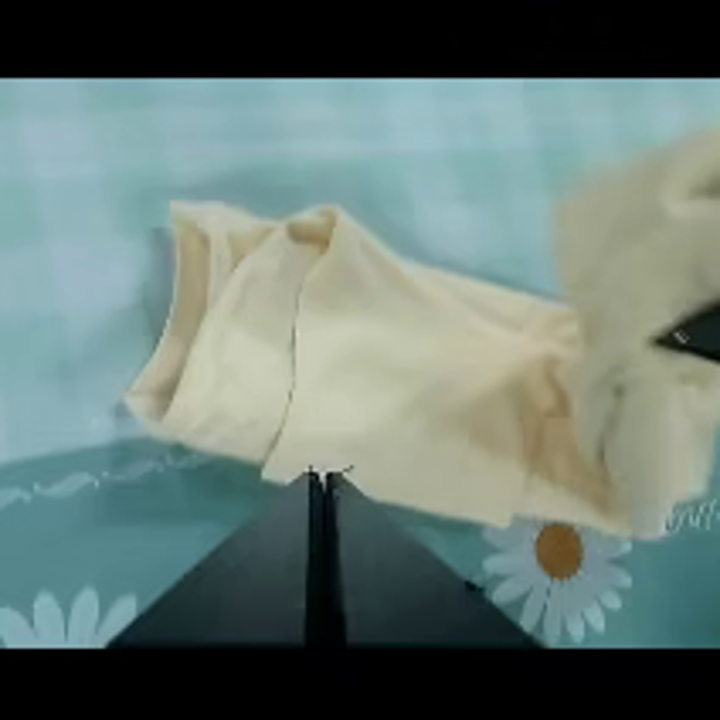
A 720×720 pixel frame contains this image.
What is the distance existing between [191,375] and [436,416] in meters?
0.150

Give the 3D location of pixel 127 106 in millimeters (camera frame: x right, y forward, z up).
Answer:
(-133, 466, 145)

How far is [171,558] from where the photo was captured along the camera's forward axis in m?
0.429

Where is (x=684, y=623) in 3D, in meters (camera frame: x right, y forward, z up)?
(0.221, 0.560, -0.180)

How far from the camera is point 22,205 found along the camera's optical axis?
1.416 ft

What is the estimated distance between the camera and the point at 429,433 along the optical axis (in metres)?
0.492

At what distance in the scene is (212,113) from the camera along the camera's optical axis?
487mm

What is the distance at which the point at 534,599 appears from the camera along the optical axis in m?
0.515

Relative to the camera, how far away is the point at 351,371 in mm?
479

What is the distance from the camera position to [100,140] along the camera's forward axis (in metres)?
0.455

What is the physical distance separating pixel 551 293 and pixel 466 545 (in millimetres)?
184

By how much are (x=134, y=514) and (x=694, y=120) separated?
1.726 ft

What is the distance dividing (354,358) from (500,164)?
0.627 feet

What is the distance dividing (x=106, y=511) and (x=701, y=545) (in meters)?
0.409

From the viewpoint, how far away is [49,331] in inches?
16.78

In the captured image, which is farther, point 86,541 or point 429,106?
point 429,106

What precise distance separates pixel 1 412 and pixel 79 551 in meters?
0.081

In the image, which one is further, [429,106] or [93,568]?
[429,106]

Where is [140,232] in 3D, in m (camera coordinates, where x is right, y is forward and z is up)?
(-0.123, 0.456, 0.072)

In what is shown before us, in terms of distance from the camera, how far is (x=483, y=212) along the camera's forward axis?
558 mm
